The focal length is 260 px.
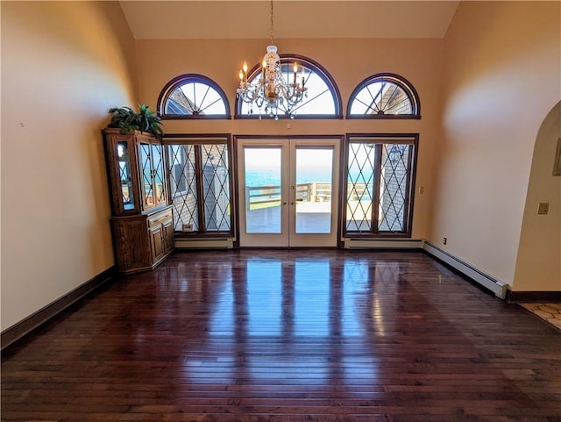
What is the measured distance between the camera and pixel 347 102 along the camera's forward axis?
174 inches

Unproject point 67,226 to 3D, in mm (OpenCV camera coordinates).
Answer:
(-2410, 178, 2887)

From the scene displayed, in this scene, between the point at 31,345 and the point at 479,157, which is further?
the point at 479,157

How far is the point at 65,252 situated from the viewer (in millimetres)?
2865

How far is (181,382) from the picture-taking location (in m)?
1.85

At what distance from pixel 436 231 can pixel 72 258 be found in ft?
17.5

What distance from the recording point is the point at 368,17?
398 cm

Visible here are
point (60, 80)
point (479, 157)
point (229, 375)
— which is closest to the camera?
point (229, 375)

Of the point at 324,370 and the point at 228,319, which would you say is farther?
the point at 228,319

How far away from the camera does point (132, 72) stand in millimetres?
4219

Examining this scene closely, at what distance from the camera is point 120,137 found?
11.3 feet

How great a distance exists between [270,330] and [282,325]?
14 cm

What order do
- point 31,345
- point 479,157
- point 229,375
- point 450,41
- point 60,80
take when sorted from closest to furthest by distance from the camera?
point 229,375, point 31,345, point 60,80, point 479,157, point 450,41

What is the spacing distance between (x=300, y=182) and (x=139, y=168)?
261cm

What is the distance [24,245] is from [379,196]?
4886 millimetres

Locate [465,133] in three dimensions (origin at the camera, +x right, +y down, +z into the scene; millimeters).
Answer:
(2677, -1119, 3709)

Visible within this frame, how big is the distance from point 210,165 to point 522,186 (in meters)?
4.42

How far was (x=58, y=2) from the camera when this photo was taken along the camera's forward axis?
2750mm

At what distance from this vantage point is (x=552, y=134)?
2625 millimetres

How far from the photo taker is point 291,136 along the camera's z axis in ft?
14.9

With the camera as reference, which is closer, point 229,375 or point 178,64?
point 229,375

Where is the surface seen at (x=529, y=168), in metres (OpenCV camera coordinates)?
(2.63, -0.45, 2.70)

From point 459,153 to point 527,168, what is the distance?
46.9 inches
